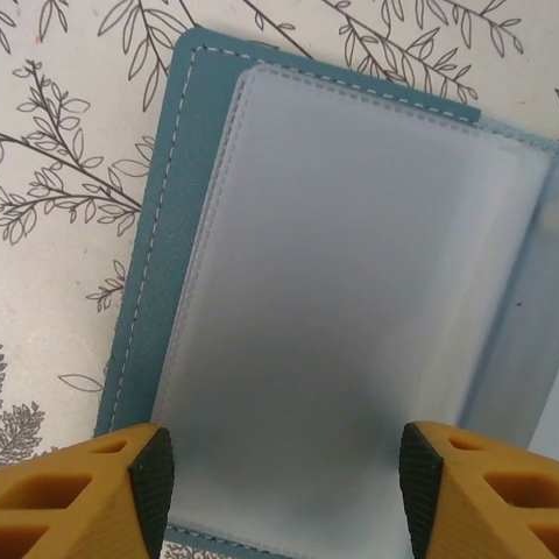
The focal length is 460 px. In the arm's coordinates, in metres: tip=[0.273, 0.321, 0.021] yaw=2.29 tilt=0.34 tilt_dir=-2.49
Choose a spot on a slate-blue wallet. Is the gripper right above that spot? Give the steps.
Slate-blue wallet: pixel (367, 256)
Where the gripper would land: (286, 440)
Offset right in the image ~ 0.017 m
Offset up in the image ~ 0.039 m
Image right, in the arm's axes = (cos(yaw), sin(yaw)) = (cos(2.29), sin(2.29)) = (-0.659, 0.752)
Image up, in the arm's axes = (-sin(yaw), cos(yaw)) = (-0.752, -0.659)
Move = offset right * image right + offset up * image up = 0.017 * (-0.659, 0.752) + 0.039 * (-0.752, -0.659) = (-0.041, -0.013) m
New position = tip + move = (0.273, 0.321) + (-0.041, -0.013) = (0.232, 0.308) m
Distance to move = sqrt((-0.041)**2 + (-0.013)**2) = 0.043 m
Lined up (within 0.02 m)? 0.043 >= 0.02, so no
